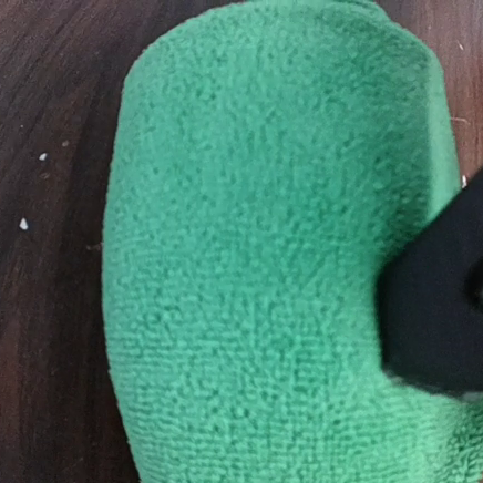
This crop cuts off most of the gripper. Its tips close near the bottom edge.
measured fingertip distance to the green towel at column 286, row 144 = 3.2 in
